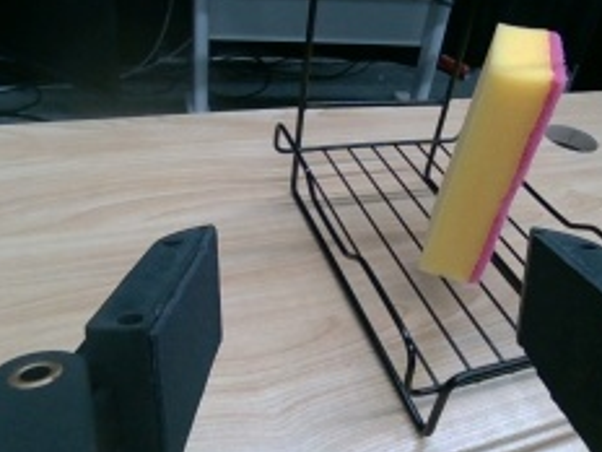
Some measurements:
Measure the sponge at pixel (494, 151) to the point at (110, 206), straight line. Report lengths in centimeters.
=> Roughly 23.2 centimeters.
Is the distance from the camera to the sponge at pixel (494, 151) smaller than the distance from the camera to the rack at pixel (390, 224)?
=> Yes.
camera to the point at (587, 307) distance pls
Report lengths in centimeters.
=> Roughly 8.1 centimeters.
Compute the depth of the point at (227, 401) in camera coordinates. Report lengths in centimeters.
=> Roughly 25.3 centimeters.
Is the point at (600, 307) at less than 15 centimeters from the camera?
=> Yes.
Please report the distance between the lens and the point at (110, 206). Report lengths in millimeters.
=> Roughly 353 millimeters.
